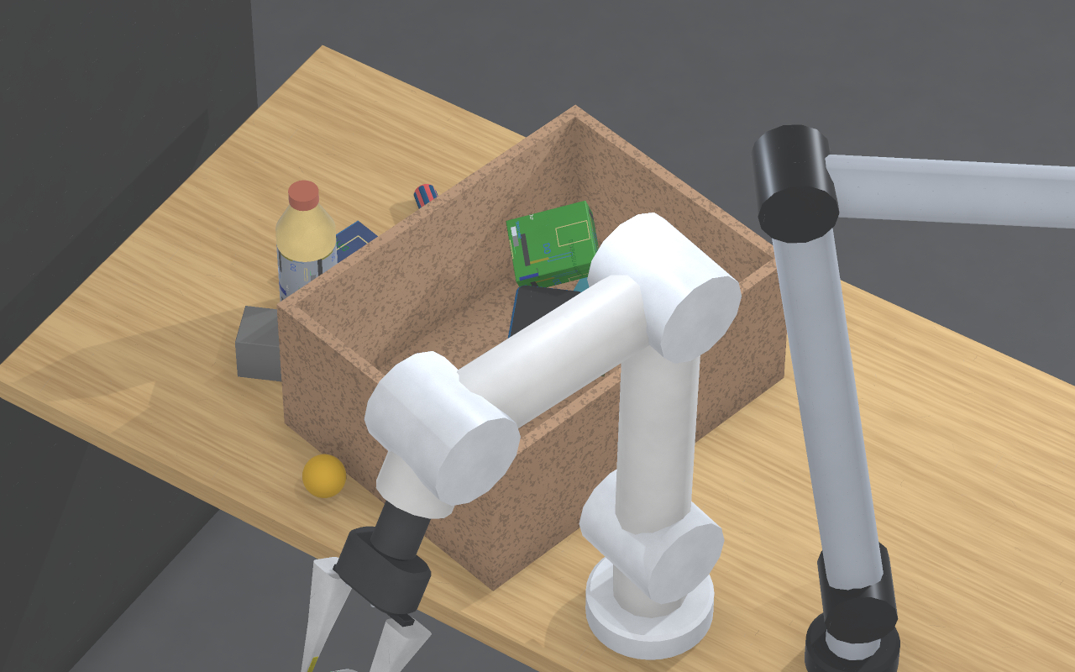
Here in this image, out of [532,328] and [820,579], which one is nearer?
[532,328]

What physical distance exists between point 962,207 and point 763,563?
64.8 centimetres

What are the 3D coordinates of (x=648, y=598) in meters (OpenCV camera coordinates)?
(0.104, 0.245, 3.980)

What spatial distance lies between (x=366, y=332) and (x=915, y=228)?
53.98 inches

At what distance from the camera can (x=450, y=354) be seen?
427.7 centimetres

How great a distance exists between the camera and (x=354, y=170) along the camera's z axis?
4461mm

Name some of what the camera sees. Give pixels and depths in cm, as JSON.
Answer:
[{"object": "bottle", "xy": [304, 239], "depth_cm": 421.0}, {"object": "ball", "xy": [324, 475], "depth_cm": 411.9}]

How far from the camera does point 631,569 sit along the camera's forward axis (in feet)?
12.889

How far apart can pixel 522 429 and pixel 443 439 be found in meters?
0.601

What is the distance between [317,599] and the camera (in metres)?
3.758

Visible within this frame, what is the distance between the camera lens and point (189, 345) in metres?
4.289

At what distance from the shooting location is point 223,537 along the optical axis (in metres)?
5.059

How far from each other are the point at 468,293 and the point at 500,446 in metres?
0.673

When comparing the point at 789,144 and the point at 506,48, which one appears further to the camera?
the point at 506,48

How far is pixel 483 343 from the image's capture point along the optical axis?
4287 mm

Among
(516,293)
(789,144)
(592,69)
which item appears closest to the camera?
(789,144)

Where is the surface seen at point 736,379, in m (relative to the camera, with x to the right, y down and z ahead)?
(0.195, 0.042, 4.188)

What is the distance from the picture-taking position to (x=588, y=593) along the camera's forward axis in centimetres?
402.4
